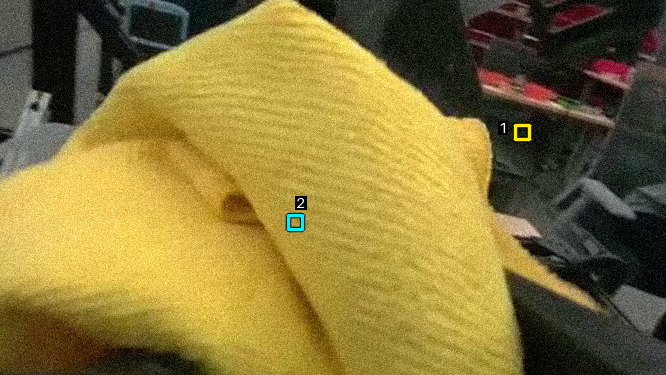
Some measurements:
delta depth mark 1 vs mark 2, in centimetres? 349.3 centimeters behind.
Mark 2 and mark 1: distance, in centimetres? About 380.6 centimeters, straight-line.
